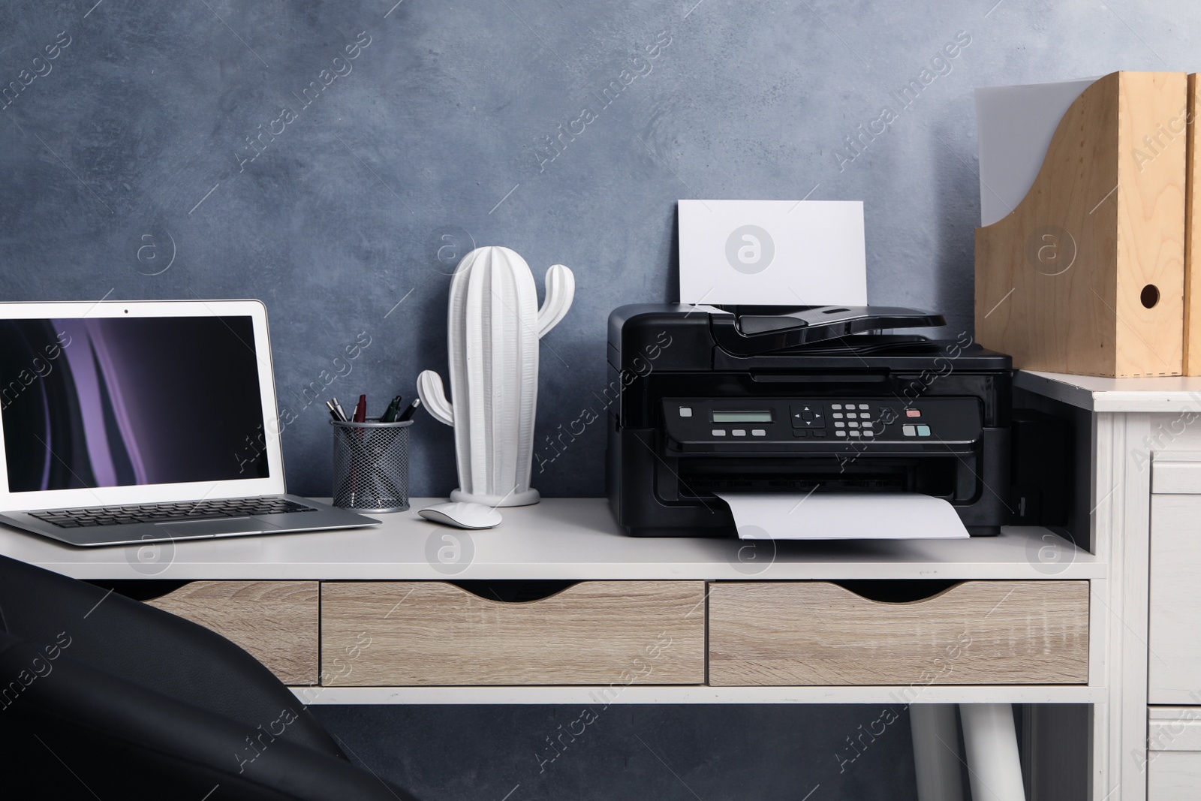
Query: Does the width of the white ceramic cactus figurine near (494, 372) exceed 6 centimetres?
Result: Yes
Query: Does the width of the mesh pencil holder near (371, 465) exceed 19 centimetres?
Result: No
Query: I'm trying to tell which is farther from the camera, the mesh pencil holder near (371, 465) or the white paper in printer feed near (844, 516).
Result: The mesh pencil holder
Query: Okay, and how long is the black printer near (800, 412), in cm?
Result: 37.5 centimetres
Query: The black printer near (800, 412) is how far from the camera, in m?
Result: 1.164 metres
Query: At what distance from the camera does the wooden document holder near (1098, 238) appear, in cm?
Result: 120.6 centimetres
